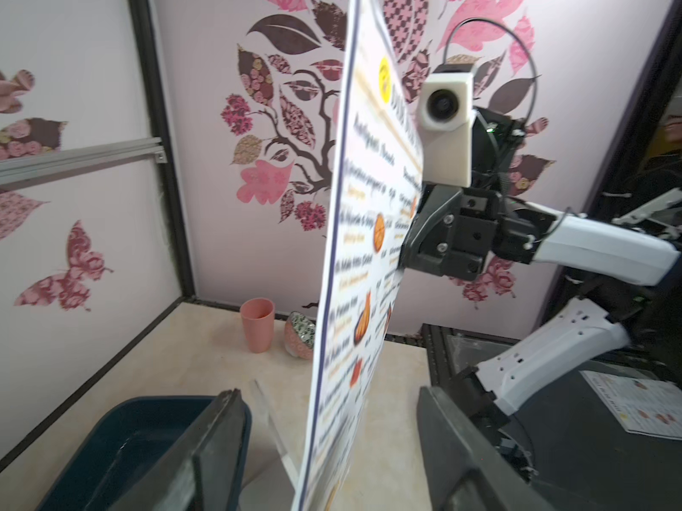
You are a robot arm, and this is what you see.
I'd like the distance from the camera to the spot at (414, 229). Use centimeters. 20 centimeters, roughly.
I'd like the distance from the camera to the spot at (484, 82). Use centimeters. 58 centimeters, roughly.
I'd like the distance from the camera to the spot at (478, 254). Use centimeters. 25 centimeters, roughly.
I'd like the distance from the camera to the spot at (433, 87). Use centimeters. 20 centimeters, roughly.
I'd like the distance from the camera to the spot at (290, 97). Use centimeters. 63 centimeters, roughly.
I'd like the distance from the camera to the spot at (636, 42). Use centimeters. 53 centimeters, roughly.
